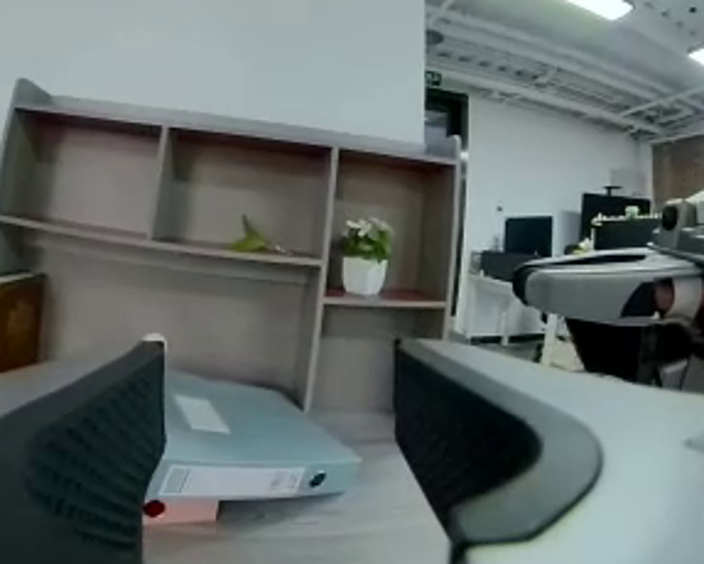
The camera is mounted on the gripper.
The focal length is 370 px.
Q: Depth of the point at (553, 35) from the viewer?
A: Maybe 263.0 cm.
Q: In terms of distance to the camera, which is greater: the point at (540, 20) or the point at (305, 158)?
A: The point at (540, 20) is deeper.
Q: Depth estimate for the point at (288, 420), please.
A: The depth is 61.9 cm.
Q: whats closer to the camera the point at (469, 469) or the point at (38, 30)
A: The point at (469, 469) is the nearer one.
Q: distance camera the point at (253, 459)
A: I'd say 44.6 cm.
